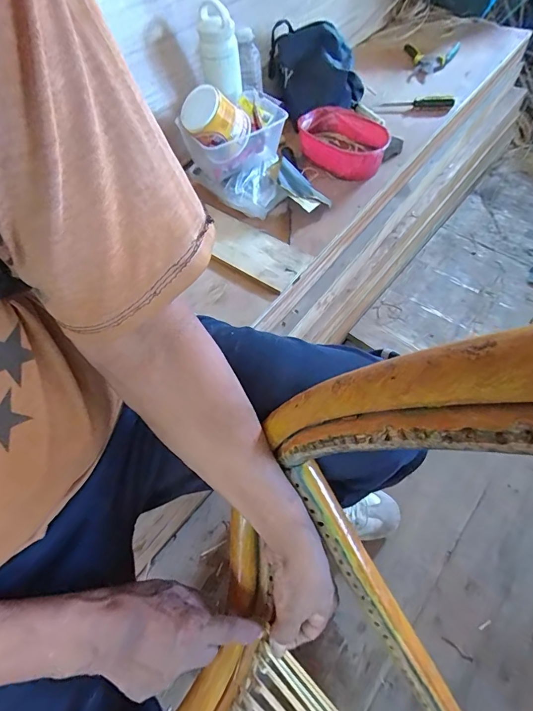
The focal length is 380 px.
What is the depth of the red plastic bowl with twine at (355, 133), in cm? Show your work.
Edge pixels: (298, 139), (390, 139)
Physical size ≈ 18.4 cm
Apparent size = 390 - 298 = 92 px
Distance from the camera = focal length · physical size / apparent size = 380 · 18.4 / 92 = 76.0 cm
